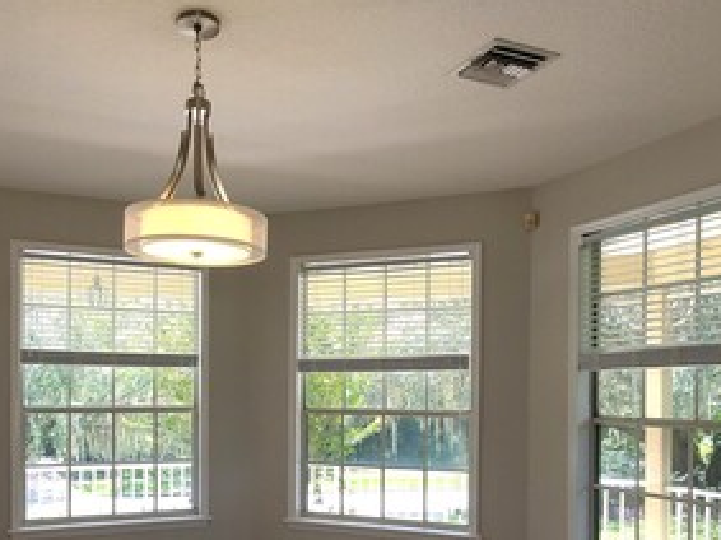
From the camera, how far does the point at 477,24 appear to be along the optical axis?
254 cm

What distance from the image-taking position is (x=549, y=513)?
3.92 m

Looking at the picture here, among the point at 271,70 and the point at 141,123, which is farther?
the point at 141,123

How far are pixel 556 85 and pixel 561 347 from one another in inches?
60.7

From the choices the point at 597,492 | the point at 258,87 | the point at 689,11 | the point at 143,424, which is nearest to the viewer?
the point at 689,11

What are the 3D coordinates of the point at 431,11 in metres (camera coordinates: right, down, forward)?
(0.21, -0.80, 2.46)

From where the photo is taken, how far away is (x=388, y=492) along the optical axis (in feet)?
14.6

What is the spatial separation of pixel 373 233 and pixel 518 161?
1099 millimetres

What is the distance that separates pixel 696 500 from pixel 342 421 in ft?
7.12

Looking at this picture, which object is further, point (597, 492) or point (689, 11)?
point (597, 492)

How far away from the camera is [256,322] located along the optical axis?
190 inches

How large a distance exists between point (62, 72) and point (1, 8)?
466mm

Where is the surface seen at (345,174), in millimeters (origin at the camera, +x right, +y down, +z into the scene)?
(-102, -502, 4128)

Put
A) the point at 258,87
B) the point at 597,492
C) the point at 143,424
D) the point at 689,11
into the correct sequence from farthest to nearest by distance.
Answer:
the point at 143,424 → the point at 597,492 → the point at 258,87 → the point at 689,11

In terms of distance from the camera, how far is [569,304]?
3.97 meters

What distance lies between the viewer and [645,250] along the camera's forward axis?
367 cm

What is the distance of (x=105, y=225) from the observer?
453cm

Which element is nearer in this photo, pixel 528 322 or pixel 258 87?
pixel 258 87

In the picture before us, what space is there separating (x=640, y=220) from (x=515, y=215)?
0.84 meters

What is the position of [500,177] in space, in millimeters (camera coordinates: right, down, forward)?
(772, -484, 4207)

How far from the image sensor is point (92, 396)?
14.3 feet

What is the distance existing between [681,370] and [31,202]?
376 cm

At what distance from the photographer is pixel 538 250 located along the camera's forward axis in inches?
168
